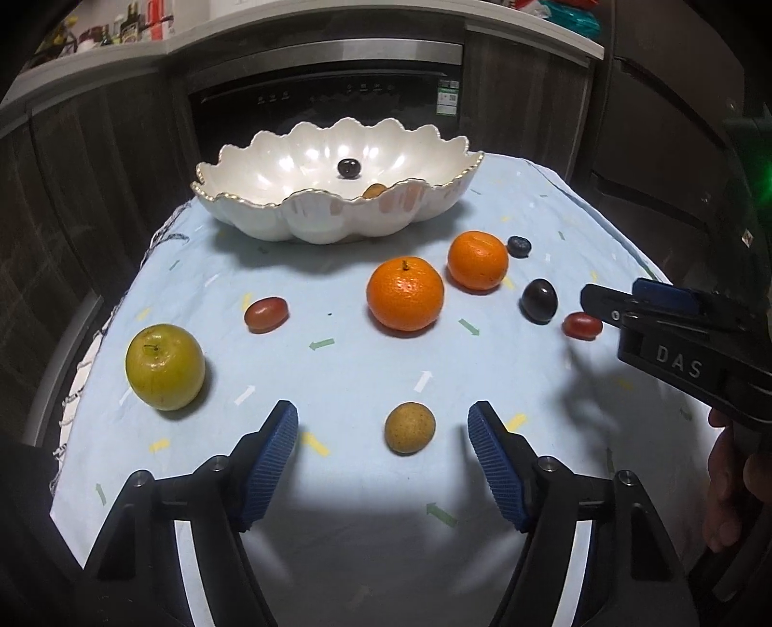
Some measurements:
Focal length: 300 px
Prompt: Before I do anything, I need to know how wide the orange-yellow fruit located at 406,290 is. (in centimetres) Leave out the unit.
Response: 4.4

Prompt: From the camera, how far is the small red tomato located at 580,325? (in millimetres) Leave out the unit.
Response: 165

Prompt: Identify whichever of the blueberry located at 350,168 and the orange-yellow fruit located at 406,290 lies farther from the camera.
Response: blueberry

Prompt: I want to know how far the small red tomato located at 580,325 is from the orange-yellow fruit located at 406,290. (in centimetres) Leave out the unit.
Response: 12.1

